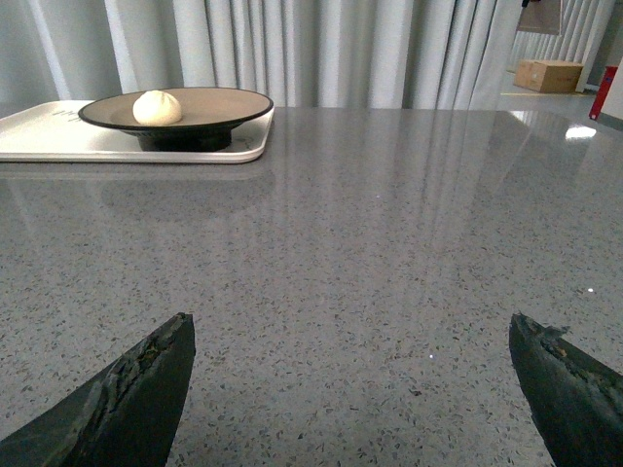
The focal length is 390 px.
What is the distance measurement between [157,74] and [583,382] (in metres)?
0.767

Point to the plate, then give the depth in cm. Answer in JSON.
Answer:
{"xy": [230, 101], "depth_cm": 56.1}

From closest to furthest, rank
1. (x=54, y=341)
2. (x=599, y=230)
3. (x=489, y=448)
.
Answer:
1. (x=489, y=448)
2. (x=54, y=341)
3. (x=599, y=230)

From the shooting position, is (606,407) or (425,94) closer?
(606,407)

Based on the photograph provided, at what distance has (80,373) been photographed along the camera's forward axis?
0.617ft

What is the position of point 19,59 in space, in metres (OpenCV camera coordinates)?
(-0.530, -0.324, 0.698)

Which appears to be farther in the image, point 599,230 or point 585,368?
point 599,230

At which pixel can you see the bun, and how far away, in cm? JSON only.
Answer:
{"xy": [156, 108], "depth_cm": 47.1}

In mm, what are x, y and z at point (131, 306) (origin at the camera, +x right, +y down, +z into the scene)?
(-107, 41, 230)

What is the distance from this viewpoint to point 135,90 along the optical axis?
2.239ft

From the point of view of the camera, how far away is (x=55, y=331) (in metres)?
0.212

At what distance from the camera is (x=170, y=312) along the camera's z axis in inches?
8.91

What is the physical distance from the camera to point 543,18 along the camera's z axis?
0.914 metres

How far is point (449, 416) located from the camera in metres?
0.171

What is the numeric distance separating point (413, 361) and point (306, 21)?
62.4 centimetres

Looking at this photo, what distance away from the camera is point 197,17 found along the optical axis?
2.044 feet

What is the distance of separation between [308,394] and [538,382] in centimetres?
11.4

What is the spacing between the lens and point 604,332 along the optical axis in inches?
8.61

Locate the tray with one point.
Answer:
[39, 140]

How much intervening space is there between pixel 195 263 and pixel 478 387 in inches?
7.50
